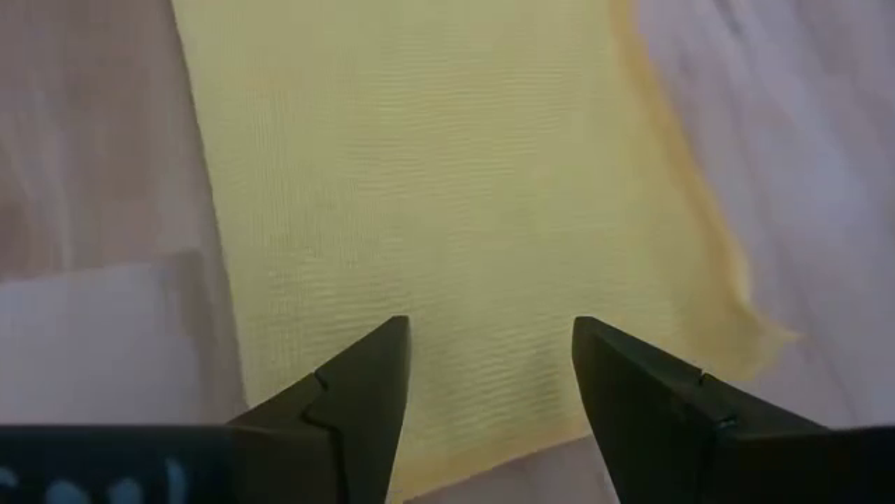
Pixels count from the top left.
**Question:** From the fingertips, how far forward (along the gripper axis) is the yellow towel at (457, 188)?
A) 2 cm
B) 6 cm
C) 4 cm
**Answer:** C

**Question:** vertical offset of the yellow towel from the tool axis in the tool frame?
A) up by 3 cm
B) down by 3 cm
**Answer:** A

